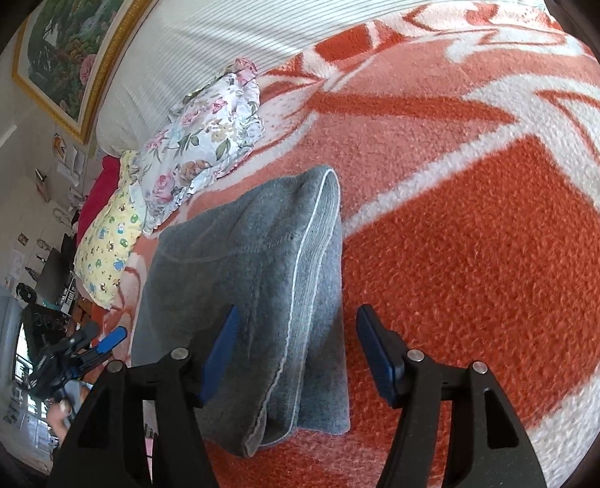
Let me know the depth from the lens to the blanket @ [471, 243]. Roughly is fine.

11 centimetres

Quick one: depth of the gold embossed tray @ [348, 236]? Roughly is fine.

no gold embossed tray in view

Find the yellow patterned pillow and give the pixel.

[107, 243]

